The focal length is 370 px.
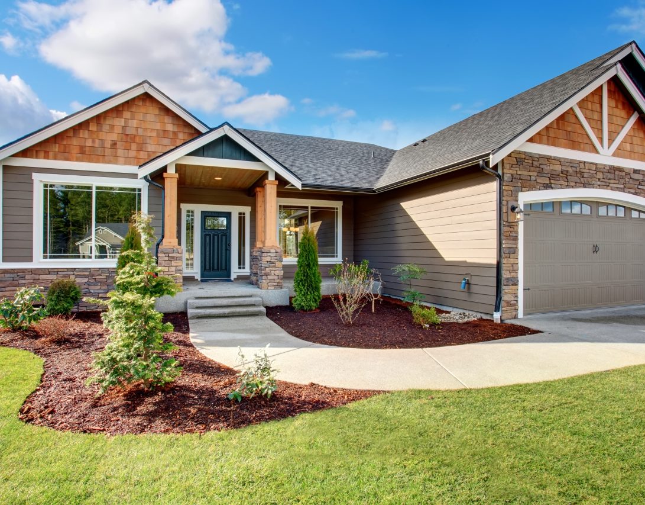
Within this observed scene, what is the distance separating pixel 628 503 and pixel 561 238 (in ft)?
23.6

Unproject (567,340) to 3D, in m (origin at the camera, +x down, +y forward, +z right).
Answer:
(1.38, 5.85, 3.88)

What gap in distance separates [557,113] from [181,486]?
8.90 meters

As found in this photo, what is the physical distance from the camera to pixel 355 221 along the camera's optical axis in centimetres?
1248

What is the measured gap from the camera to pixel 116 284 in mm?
4062

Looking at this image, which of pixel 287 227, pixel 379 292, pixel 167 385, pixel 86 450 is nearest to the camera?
pixel 86 450

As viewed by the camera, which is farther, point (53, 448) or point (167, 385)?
point (167, 385)

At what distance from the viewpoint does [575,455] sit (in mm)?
2598

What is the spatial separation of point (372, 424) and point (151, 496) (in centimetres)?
167

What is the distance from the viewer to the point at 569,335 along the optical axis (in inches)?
241

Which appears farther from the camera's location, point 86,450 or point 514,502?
point 86,450

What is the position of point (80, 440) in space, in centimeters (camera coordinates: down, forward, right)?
(142, 280, -183)

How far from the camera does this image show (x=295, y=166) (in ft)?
36.6

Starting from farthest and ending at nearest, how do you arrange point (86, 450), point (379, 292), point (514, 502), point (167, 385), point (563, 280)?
1. point (379, 292)
2. point (563, 280)
3. point (167, 385)
4. point (86, 450)
5. point (514, 502)

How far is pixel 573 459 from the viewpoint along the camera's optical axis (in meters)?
2.54

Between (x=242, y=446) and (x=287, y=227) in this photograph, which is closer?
(x=242, y=446)

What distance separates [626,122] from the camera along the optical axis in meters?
8.93

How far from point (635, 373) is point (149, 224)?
880 cm

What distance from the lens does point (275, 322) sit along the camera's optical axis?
7336 mm

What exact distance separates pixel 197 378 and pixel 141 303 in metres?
1.15

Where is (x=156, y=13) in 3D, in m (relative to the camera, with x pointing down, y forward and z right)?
(-5.26, 8.16, -3.65)

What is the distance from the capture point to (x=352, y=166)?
12.2m

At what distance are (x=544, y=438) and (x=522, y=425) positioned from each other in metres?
0.23
